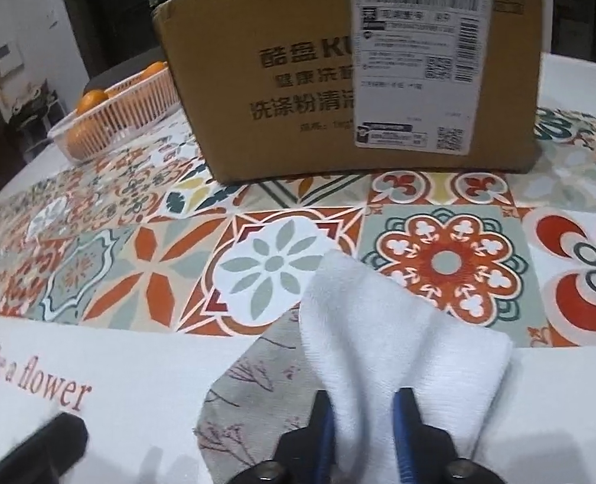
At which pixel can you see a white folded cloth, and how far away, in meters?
(405, 334), 0.121 meters

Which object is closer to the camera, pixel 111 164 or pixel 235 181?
pixel 235 181

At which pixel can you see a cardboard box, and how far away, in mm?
(357, 69), 194 mm

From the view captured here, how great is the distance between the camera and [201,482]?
0.116m

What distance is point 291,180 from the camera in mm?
261

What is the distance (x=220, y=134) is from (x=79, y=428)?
0.202m

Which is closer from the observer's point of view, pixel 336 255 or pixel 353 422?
pixel 353 422

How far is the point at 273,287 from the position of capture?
18.4cm

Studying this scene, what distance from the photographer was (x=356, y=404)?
4.18 inches

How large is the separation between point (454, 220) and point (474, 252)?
0.028 m

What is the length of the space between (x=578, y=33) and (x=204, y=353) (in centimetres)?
366.9

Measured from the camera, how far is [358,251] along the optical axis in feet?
0.613

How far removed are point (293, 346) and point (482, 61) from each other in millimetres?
179

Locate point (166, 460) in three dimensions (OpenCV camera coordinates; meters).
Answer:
(-0.060, 0.087, 0.126)

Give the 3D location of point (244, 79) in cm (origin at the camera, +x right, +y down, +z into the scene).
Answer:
(-3.7, -10.3, 21.4)

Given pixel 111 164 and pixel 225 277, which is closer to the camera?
pixel 225 277

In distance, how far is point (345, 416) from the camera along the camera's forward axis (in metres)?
0.104

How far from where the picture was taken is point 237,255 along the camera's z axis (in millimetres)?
211

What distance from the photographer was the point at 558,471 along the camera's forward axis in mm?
81
